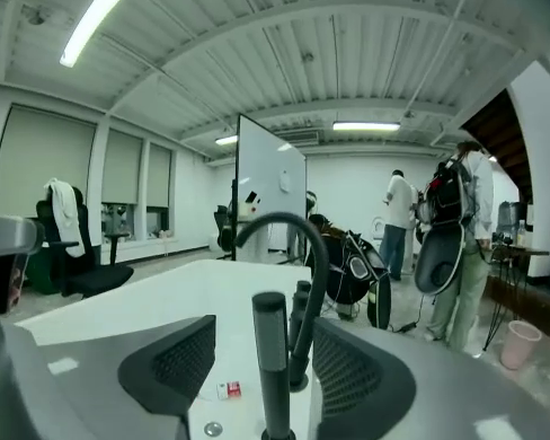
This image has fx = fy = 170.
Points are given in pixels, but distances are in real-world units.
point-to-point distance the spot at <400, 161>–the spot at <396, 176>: 1.6 meters.
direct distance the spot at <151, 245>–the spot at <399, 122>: 5.1 meters.
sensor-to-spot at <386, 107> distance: 2.2 meters.
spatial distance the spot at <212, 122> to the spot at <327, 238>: 3.2 meters.
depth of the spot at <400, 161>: 3.3 meters.
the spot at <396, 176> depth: 2.3 meters.
